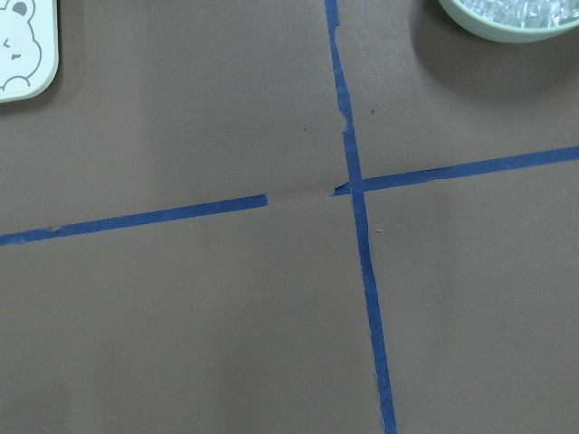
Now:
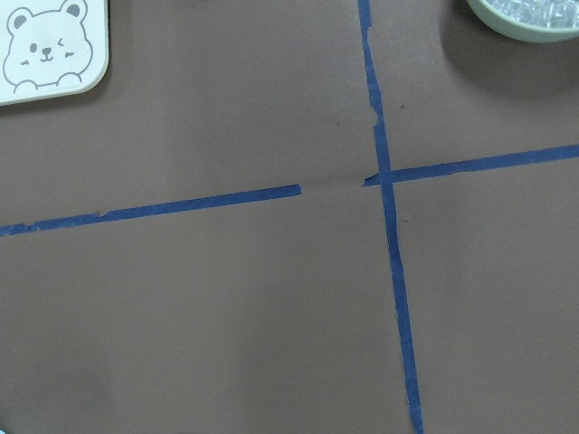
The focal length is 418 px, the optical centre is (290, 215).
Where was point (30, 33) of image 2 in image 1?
out of view
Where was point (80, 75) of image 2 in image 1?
[28, 79]
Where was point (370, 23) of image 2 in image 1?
[338, 23]
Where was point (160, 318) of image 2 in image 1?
[119, 340]
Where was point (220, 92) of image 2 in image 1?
[179, 96]
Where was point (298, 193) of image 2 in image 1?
[265, 203]
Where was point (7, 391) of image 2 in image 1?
out of view
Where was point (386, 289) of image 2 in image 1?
[359, 305]
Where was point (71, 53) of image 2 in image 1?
[18, 55]
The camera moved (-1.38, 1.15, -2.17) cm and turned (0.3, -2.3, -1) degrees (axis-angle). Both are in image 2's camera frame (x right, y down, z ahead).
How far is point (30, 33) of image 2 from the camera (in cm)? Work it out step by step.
Match in image 1: out of view, so can't triangulate
Estimated depth ≈ 42.2 cm
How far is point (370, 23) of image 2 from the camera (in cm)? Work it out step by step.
Match in image 1: (338, 23)
Lens distortion: small
Without the rotation = (338, 23) rotated by (-0.3, 2.3, 1) degrees = (358, 26)
Parallax in x = 358 - 370 = -12 px
Pixels from centre = 358 - 290 = 68 px
Depth = (focal length · move right - pixels from centre · move ahead) / parallax = (418 · (-1.38) - 68 · (-2.17)) / (-12) = (-576.84 - (-147.56)) / (-12) = -429.28 / (-12) = 35.8 cm
